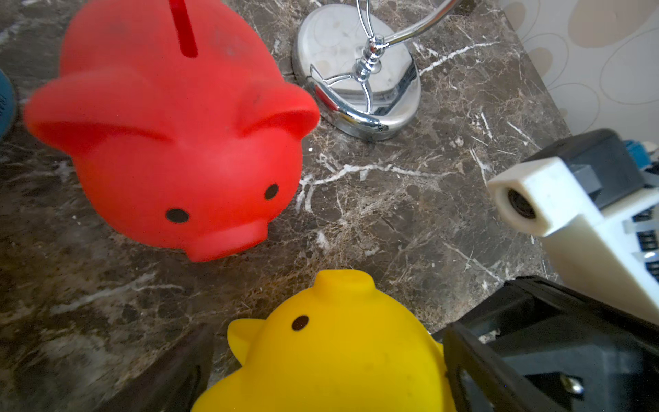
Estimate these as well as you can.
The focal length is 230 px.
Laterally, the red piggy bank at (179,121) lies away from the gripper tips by 4.8 centimetres to the left.
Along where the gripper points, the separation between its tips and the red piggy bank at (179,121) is 1.6 centimetres.
